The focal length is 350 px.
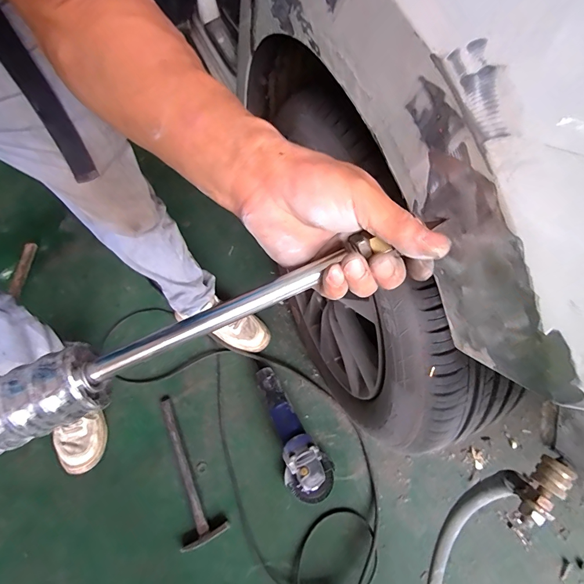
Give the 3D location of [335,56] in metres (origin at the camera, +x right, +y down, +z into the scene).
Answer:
(0.037, -0.201, 0.299)

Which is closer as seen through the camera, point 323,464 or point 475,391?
point 475,391

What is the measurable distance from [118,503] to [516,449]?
0.898 metres

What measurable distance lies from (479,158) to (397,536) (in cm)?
78.4

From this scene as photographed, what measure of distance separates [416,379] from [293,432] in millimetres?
423

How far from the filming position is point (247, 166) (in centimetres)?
21.9

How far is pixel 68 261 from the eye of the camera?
1.101 metres

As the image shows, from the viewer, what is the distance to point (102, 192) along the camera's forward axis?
540mm

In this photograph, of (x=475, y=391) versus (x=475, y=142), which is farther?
(x=475, y=391)

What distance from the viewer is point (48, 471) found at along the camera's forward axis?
784 mm

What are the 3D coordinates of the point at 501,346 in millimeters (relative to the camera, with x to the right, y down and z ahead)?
(141, 37, 236)

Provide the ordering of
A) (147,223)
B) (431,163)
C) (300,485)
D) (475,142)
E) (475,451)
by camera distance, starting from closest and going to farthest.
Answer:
(475,142) → (431,163) → (147,223) → (300,485) → (475,451)

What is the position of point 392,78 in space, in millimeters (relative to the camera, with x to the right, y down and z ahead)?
(69, -148, 243)

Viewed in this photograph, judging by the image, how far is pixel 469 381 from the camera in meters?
0.396

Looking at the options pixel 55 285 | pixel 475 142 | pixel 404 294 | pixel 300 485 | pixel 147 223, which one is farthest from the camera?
pixel 55 285

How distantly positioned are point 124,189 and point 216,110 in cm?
39.0

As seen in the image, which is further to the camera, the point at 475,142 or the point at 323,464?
the point at 323,464

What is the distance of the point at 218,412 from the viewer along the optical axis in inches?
33.29

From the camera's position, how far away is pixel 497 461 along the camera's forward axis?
2.625ft

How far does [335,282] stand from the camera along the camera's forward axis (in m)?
0.222

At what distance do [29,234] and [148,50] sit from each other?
1.273m

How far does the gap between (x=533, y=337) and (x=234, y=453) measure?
740 mm

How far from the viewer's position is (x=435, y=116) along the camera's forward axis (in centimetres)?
22.0
